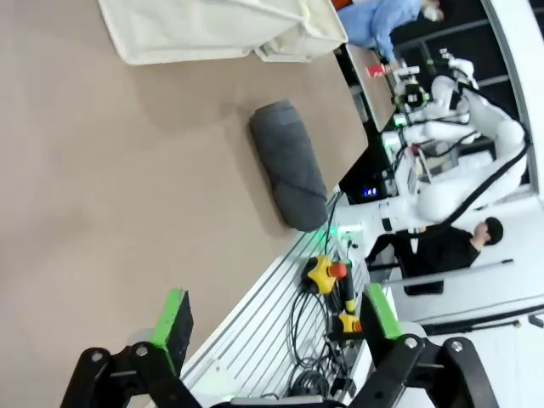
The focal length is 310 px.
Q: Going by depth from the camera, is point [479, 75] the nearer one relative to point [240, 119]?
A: no
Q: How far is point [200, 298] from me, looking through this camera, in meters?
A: 0.33
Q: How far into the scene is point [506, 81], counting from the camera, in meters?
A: 2.92
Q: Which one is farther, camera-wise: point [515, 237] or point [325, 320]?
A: point [515, 237]
